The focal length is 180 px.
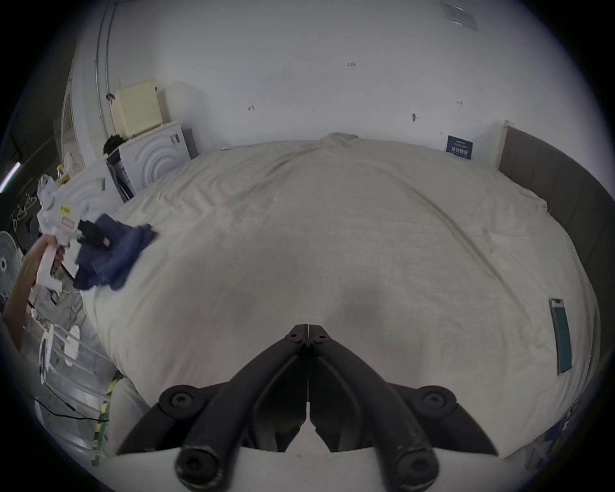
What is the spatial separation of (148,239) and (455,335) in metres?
0.621

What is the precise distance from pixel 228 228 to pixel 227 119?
45.88 inches

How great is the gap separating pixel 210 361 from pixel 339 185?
1.429 feet

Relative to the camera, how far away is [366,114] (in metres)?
0.793

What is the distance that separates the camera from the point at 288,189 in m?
0.434

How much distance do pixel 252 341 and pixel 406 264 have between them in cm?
23.6

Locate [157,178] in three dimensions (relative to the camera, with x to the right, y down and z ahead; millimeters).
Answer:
(-1026, -464, 915)

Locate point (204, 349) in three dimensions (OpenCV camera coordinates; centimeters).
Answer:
(-12.5, 12.6, 17.5)

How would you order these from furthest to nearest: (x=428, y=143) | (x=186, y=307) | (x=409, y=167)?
(x=428, y=143), (x=409, y=167), (x=186, y=307)

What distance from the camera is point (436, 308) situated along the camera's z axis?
190 millimetres

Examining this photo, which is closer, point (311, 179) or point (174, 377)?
point (174, 377)

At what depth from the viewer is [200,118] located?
102.8 centimetres

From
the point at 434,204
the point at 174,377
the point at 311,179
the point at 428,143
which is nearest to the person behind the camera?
the point at 174,377

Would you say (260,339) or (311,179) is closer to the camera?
(260,339)

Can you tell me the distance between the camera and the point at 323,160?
0.575 meters

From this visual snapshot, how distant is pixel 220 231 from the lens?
33.5cm

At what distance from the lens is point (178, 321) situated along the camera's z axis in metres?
0.201

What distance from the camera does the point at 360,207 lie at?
357mm

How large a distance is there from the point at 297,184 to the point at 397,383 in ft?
1.464

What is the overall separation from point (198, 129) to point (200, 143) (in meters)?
0.128

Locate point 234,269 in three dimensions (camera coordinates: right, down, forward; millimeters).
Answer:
(-111, 36, 264)

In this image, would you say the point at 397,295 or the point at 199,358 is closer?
the point at 199,358

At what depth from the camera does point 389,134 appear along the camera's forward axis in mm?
825
